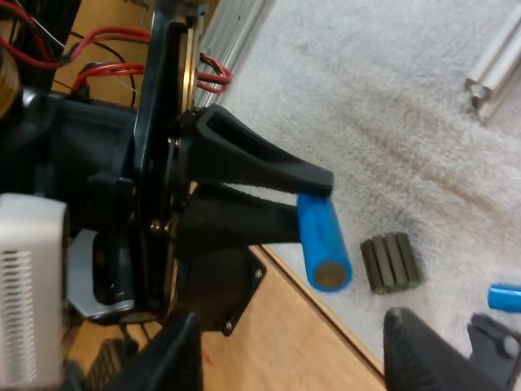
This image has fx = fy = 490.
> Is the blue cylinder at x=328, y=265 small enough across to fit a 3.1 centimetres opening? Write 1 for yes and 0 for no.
1
